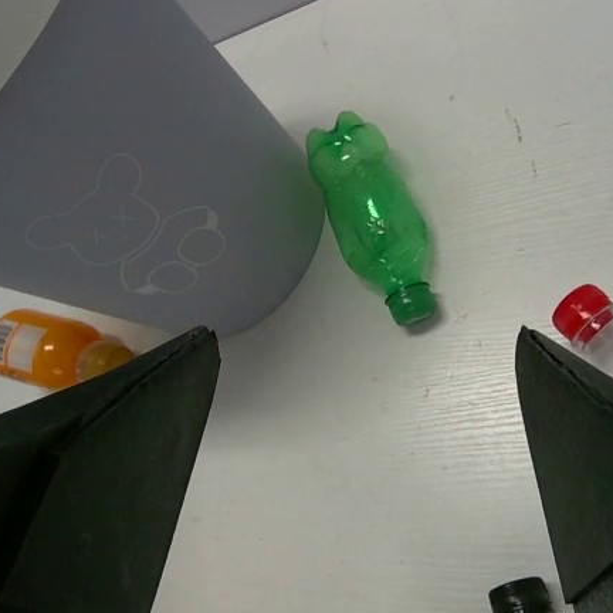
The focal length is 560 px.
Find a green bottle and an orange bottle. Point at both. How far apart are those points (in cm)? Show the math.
Green bottle: pixel (375, 216), depth ≈ 38.5 cm
Orange bottle: pixel (34, 346), depth ≈ 46.1 cm
Offset in the image plane ≈ 30.4 cm
Depth offset = 46.1 − 38.5 = 7.6 cm
Straight-line distance = √(offset in the image plane² + depth offset²) = √(30.4² + 7.6²) = 31.3 cm
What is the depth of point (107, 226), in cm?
30.0
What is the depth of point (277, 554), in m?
0.367
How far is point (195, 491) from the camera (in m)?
0.414
